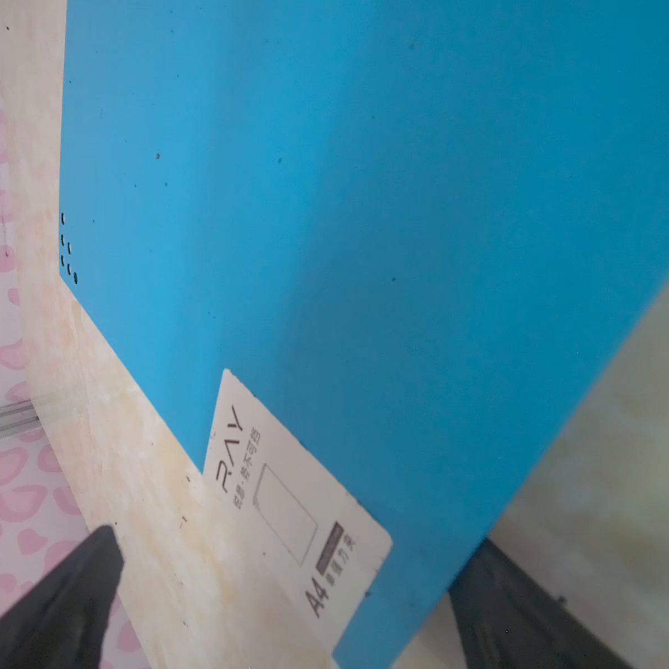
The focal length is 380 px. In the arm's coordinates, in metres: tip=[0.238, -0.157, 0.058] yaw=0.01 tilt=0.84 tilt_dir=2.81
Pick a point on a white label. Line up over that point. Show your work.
White label: at (320, 542)
Going straight down, the gripper lands at: (344, 501)
Offset right in the picture ≈ -0.009 m
Offset up in the picture ≈ -0.019 m
Picture right, in the arm's axes = (cos(yaw), sin(yaw)) = (cos(0.01), sin(0.01)) = (1.000, 0.010)
Picture up, in the arm's axes = (-sin(yaw), cos(yaw)) = (-0.010, 1.000)
Move = offset right * picture right + offset up * picture up = -0.009 * (1.000, 0.010) + (-0.019) * (-0.010, 1.000) = (-0.009, -0.019) m
New position = tip + move = (0.238, -0.157) + (-0.009, -0.019) = (0.229, -0.176) m
Distance to move = sqrt((-0.009)^2 + (-0.019)^2) = 0.021 m
Lined up before moving (within 0.02 m)? 0.021 >= 0.02, so no
